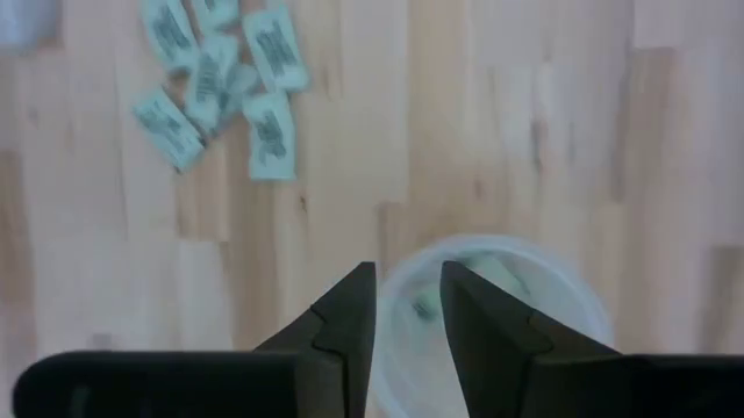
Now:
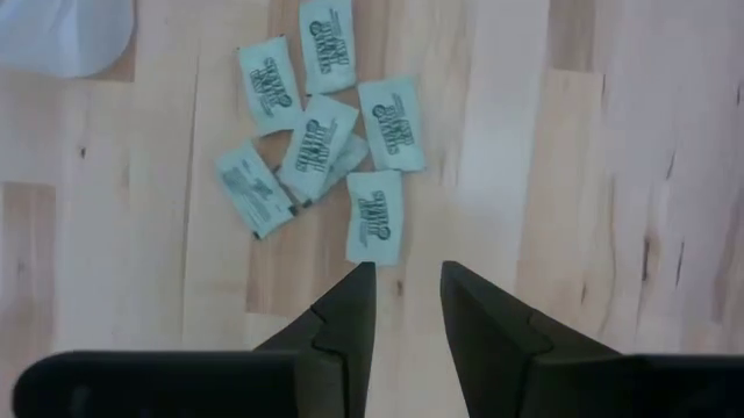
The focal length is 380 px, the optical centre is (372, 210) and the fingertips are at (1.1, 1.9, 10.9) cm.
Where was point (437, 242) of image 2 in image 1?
[331, 155]
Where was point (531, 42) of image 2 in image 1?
out of view
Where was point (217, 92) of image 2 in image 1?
[129, 44]
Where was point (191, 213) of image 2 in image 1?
[122, 156]
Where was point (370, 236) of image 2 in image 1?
[268, 155]
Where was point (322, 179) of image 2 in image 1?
[217, 105]
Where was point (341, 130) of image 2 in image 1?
[227, 59]
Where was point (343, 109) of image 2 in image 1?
[228, 41]
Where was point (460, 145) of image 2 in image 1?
[340, 58]
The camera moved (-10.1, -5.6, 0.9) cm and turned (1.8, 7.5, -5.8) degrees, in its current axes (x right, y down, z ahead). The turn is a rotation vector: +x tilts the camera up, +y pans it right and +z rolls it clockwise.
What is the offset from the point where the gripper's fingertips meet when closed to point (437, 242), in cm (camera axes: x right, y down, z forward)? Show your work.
Match in image 1: (331, 155)
Lens distortion: small
Corrected for the turn = (331, 155) rotated by (-1.8, -7.5, 5.8) degrees = (285, 160)
Disparity in x = 285 - 437 = -152 px
Pixels from centre = 285 - 372 = -87 px
Depth = (focal length * move right - pixels from centre * move ahead) / disparity = (380 * (-10.1) - (-87) * 0.9) / (-152) = (-3838 - (-78.3)) / (-152) = -3759.7 / (-152) = 24.7 cm
Right of the camera = (x - centre x) * depth / focal length = (437 - 372) * 24.7 / 380 = 4.2 cm
Down from the camera = (y - centre y) * depth / focal length = (242 - 210) * 24.7 / 380 = 2.1 cm
Offset = (right, down, depth) - fingertips = (4.2, 2.1, 24.7) - (1.1, 1.9, 10.9) = (3.1, 0.2, 13.8) cm
If I closed now, would that point be between the fingertips? no
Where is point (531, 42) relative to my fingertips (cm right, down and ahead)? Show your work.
Match in image 1: out of view, so can't triangulate
Estimated depth ≈ 23.9 cm
Right of the camera ≈ 10.2 cm
Down from the camera ≈ -10.7 cm
Offset = (right, down, depth) - fingertips = (10.2, -10.7, 23.9) - (1.1, 1.9, 10.9) = (9.1, -12.6, 13.0) cm
If I closed now, would that point be between the fingertips? no
